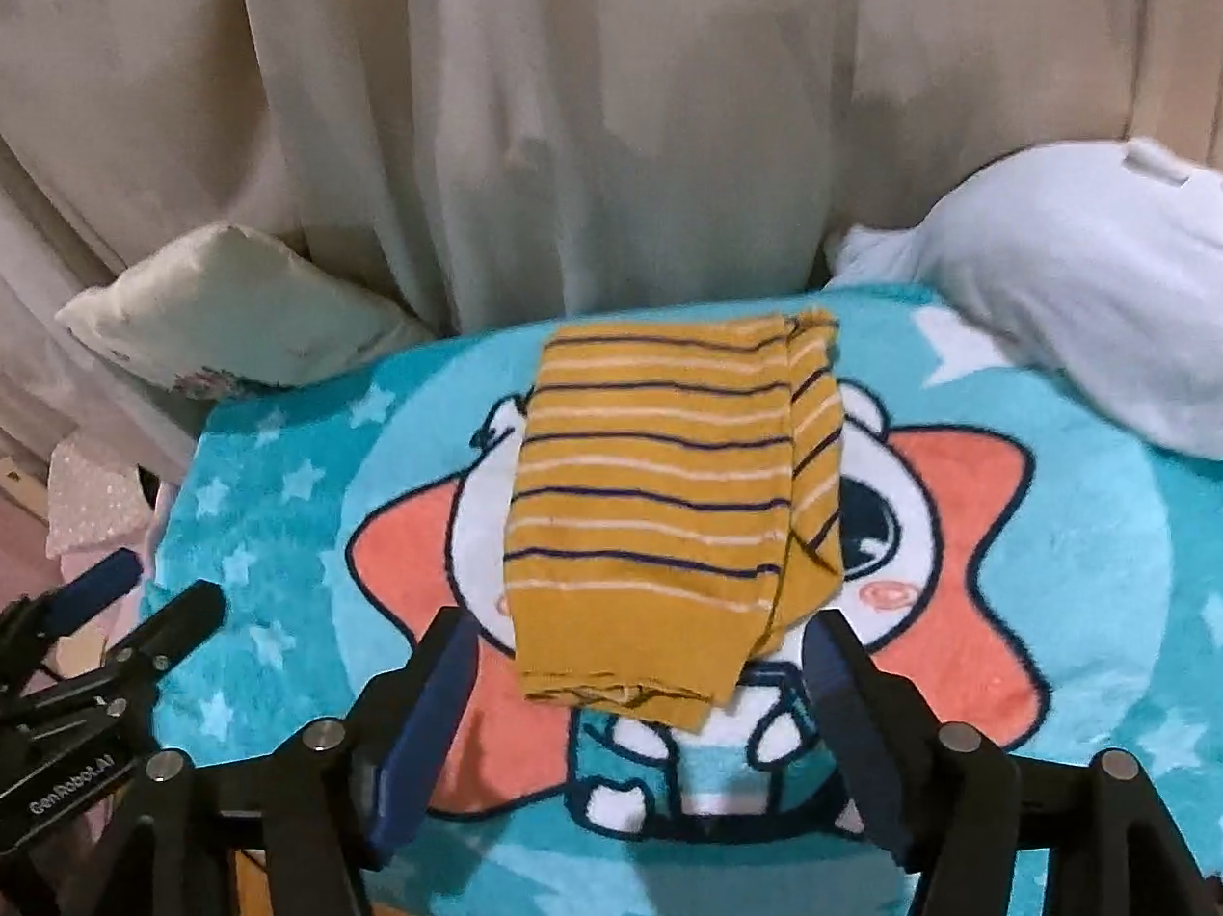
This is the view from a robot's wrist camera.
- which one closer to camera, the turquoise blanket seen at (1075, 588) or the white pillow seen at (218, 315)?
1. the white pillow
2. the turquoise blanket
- 2. the turquoise blanket
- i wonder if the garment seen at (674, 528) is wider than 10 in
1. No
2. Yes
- 1. No
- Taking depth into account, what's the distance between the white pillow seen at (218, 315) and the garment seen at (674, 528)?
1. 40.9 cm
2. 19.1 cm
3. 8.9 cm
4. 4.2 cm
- 1. 40.9 cm
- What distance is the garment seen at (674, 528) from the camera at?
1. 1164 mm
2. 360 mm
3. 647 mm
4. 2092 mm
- 2. 360 mm
